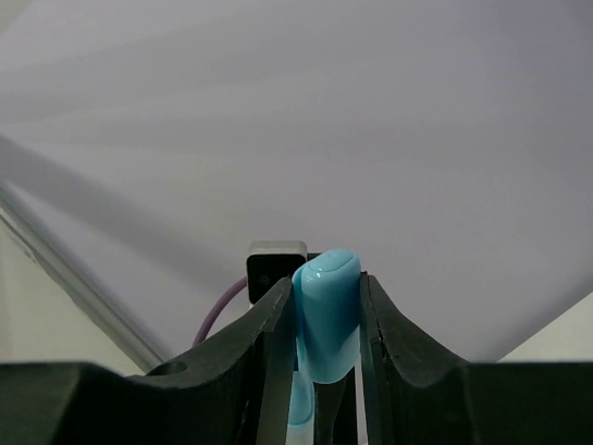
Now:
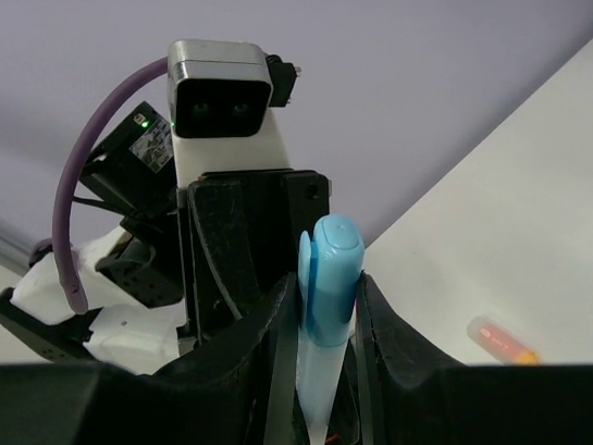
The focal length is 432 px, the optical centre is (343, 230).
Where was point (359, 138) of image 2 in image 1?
[467, 303]
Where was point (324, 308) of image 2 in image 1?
moved
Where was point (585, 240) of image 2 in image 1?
out of view
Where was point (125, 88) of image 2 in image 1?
moved
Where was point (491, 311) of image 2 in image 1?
out of view
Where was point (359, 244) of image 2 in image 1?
moved
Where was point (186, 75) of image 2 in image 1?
moved
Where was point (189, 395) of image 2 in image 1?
on the gripper
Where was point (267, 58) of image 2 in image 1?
moved
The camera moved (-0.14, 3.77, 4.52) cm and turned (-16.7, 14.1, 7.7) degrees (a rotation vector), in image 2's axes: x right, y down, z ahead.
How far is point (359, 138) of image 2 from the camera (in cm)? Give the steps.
Match in image 1: (467, 303)
Lens distortion: small
Corrected for the turn = (467, 303) rotated by (16.7, -14.1, -7.7) degrees = (357, 166)
Shift in y = 166 - 138 = 28 px
Pixels from centre = 166 - 230 = -64 px
Depth = (focal length * move down - pixels from centre * move ahead) / shift = (432 * 3.77 - (-64) * 4.52) / 28 = (1628.64 - (-289.28)) / 28 = 1917.92 / 28 = 68.5 cm
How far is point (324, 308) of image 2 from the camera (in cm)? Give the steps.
Match in image 1: it moved, so can't triangulate
Depth ≈ 13.8 cm
